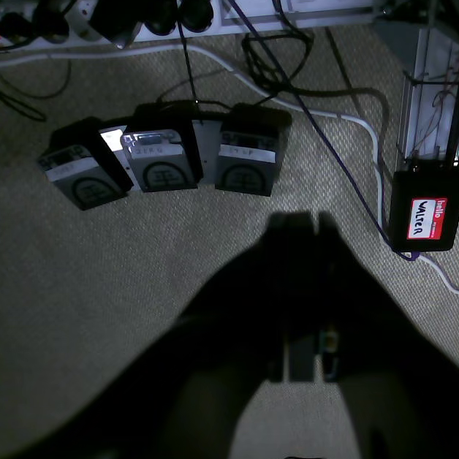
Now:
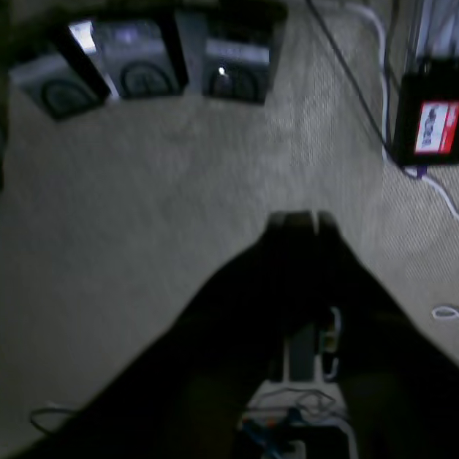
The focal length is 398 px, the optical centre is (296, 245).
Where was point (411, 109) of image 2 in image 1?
[403, 196]
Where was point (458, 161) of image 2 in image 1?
[448, 246]
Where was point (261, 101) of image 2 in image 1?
[267, 192]
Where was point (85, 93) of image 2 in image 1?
[111, 187]
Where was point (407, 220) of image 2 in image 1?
[404, 293]
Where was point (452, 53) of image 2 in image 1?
[437, 155]
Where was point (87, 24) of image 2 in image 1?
[117, 132]
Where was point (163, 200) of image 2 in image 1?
[174, 276]
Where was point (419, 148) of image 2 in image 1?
[411, 236]
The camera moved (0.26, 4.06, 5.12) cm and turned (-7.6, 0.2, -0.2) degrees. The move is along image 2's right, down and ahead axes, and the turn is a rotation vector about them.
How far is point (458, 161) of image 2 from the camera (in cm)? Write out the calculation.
In image 1: (448, 246)
Lens distortion: small
Without the rotation = (448, 246) rotated by (7.6, -0.2, 0.2) degrees = (448, 193)
Disparity in y = 193 − 161 = 32 px
Pixels from centre = 193 − 245 = -52 px
Depth = (focal length × move down − pixels from centre × move ahead) / disparity = (398 × 4.06 − (-52) × 5.12) / 32 = (1615.88 − (-266.24)) / 32 = 1882.12 / 32 = 58.8 cm
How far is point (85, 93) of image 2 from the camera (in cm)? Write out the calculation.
In image 1: (111, 187)
Lens distortion: small
Without the rotation = (111, 187) rotated by (7.6, -0.2, 0.2) degrees = (104, 131)
Disparity in y = 131 − 93 = 38 px
Pixels from centre = 131 − 245 = -114 px
Depth = (focal length × move down − pixels from centre × move ahead) / disparity = (398 × 4.06 − (-114) × 5.12) / 38 = (1615.88 − (-583.68)) / 38 = 2199.56 / 38 = 57.9 cm
